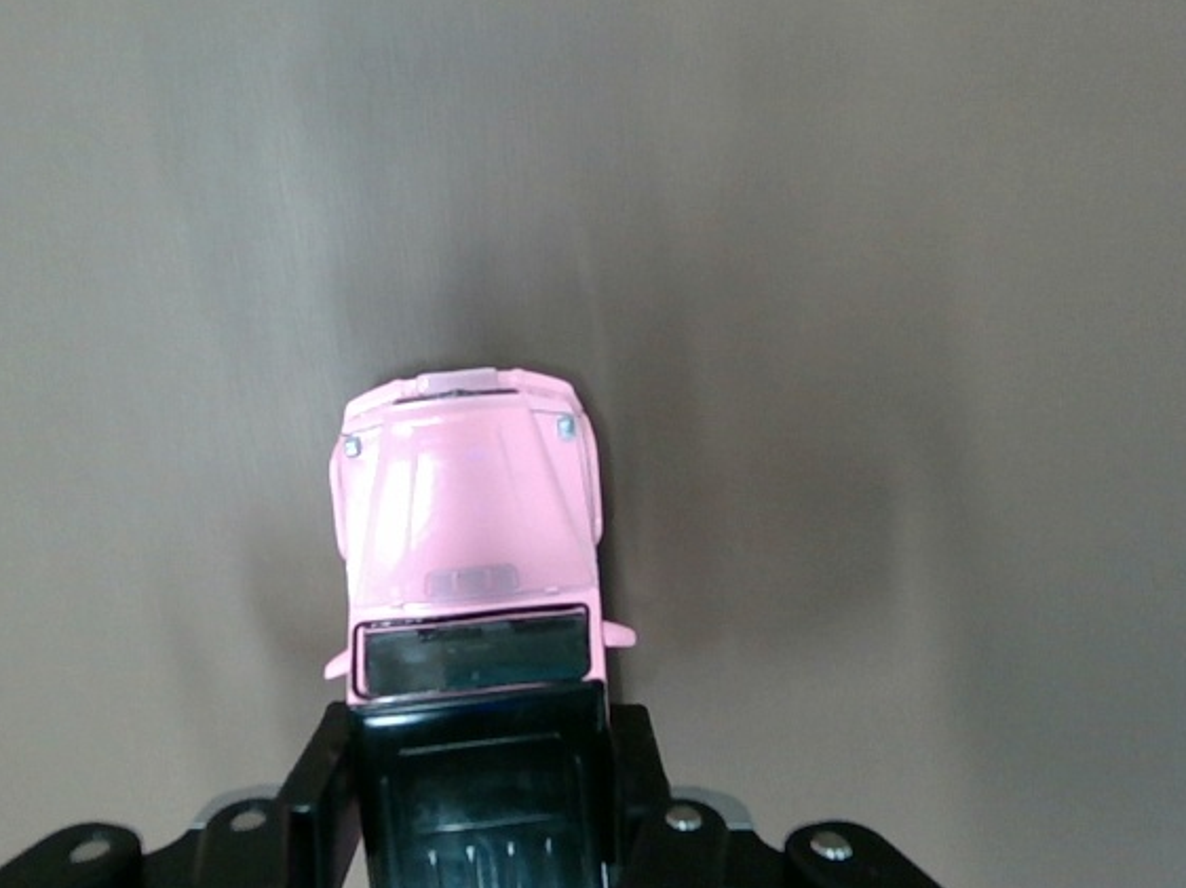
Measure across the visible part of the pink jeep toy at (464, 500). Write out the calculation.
True size ~ 5.9 cm
Endpoints: (452, 371), (483, 688)
Apparent size = sqrt((483 - 452)**2 + (688 - 371)**2) = 319 px
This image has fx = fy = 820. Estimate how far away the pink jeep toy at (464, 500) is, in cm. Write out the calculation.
Distance from the camera = focal length * true size / apparent size = 820 * 5.9 / 319 = 15.2 cm
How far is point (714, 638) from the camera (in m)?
0.180
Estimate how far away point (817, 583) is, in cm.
18.0
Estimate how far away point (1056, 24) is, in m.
0.166
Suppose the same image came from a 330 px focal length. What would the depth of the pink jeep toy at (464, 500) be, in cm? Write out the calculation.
Distance from the camera = focal length * true size / apparent size = 330 * 5.9 / 319 = 6.1 cm
